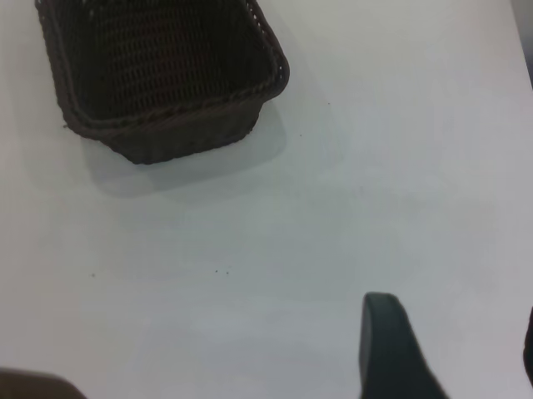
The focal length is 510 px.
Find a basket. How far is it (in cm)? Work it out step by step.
Location: (183, 134)
Opposite edges: (53, 82), (287, 82)
Size in the image = 287 - 53 = 234 px
Actual size ≈ 19.6 cm
Depth = focal length × actual size / size in the image = 510 × 19.6 / 234 = 42.7 cm
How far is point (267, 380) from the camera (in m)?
0.42
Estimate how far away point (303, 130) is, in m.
0.55
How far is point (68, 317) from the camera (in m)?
0.43
